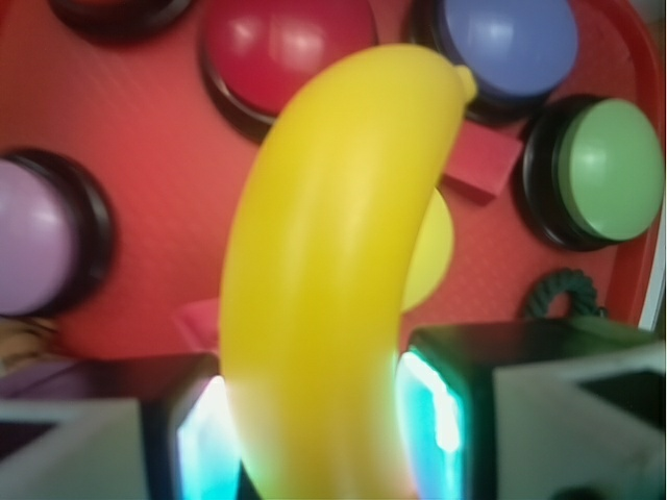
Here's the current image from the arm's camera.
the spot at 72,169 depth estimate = 154 mm
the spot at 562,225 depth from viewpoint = 172 mm
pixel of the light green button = 610,167
